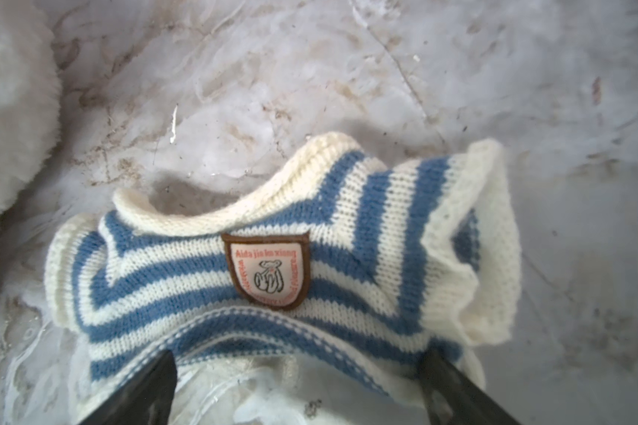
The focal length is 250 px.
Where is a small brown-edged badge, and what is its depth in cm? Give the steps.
Pixel: (267, 261)
Edge pixels: (230, 271), (310, 271)
Size in the image = 310 - 230 = 80 px
Real size ≈ 3.1 cm
Distance = focal length * real size / size in the image = 250 * 3.1 / 80 = 9.7 cm
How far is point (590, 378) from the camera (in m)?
0.086
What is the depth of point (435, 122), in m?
0.102
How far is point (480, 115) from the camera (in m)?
0.098
